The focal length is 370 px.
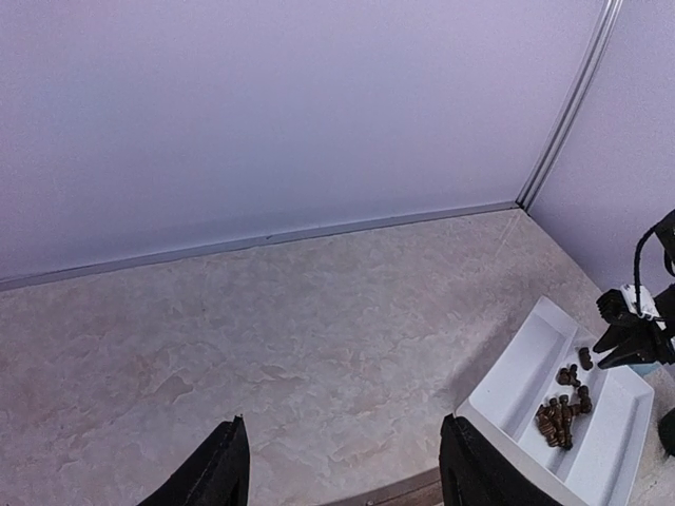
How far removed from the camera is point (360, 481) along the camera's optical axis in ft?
1.054

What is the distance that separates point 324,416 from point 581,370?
15.80 inches

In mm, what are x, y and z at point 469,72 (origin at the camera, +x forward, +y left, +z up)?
(527, -211, 292)

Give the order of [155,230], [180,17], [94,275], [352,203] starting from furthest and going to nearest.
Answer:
[352,203]
[155,230]
[94,275]
[180,17]

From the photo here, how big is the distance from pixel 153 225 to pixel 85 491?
353 millimetres

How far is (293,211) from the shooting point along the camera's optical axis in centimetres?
57.9

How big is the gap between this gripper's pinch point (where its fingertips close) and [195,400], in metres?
0.315

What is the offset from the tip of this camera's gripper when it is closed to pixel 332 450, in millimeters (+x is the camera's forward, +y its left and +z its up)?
(247, 7, -148)

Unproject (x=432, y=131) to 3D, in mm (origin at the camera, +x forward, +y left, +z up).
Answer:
(586, -157, 203)

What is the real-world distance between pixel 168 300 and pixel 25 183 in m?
0.242

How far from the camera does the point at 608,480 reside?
1.101 ft

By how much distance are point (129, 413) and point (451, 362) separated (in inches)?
15.20

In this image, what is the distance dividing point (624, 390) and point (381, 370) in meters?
0.425

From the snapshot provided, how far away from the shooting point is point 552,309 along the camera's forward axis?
52.0 centimetres

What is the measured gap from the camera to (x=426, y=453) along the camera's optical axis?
354mm

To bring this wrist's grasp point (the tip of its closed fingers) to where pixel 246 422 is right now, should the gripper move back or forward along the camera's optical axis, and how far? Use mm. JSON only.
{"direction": "forward", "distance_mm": 252}

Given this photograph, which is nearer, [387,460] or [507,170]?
[387,460]

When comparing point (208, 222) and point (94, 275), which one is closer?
point (94, 275)

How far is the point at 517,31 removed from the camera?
1.643 feet

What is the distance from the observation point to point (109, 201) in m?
0.418

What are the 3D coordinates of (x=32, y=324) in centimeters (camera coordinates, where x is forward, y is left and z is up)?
(35.2, 38.6, -8.9)

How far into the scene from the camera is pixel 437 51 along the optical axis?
0.477 metres

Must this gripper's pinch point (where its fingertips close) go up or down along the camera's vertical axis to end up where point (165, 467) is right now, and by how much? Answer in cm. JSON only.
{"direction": "down", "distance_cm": 15.4}

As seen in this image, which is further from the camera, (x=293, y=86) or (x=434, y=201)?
(x=434, y=201)

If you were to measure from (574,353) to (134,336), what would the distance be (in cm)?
62.4

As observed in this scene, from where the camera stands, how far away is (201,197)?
48.5cm

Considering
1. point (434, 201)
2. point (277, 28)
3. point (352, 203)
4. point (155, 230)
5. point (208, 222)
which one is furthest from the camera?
point (434, 201)
